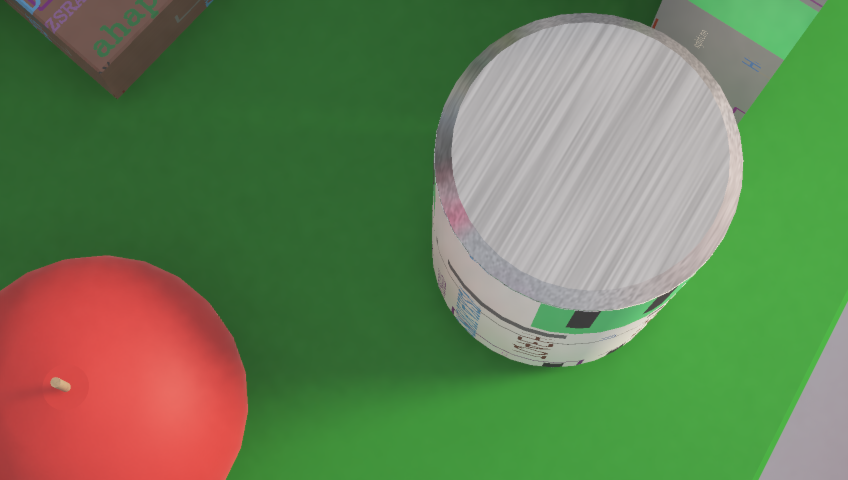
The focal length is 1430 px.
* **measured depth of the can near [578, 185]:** 33.6 cm
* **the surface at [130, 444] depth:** 36.2 cm
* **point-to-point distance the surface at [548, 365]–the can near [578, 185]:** 10.6 cm
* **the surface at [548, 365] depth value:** 43.0 cm
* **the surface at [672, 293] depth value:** 35.1 cm
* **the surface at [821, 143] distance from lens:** 45.3 cm
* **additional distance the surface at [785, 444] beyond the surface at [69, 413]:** 79.7 cm
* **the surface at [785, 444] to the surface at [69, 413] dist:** 89.2 cm
